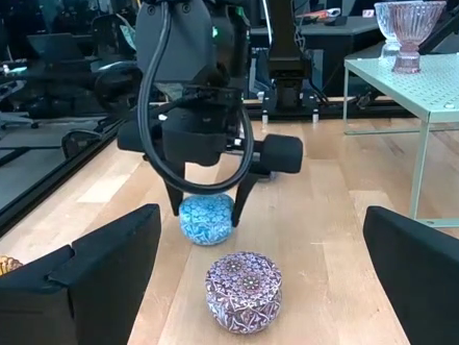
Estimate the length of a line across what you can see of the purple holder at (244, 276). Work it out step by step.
Real size: about 6.0 cm
Edge pixels: (206, 292), (280, 292)
Size in pixels = 280 - 206 = 74 px
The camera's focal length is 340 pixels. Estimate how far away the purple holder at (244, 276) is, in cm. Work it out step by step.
Depth = focal length * real size / size in pixels = 340 * 6.0 / 74 = 27.6 cm
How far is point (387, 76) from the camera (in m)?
0.469
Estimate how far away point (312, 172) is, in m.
0.516
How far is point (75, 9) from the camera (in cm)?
303.6
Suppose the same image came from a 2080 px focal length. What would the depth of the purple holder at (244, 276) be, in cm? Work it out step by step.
Depth = focal length * real size / size in pixels = 2080 * 6.0 / 74 = 168.6 cm
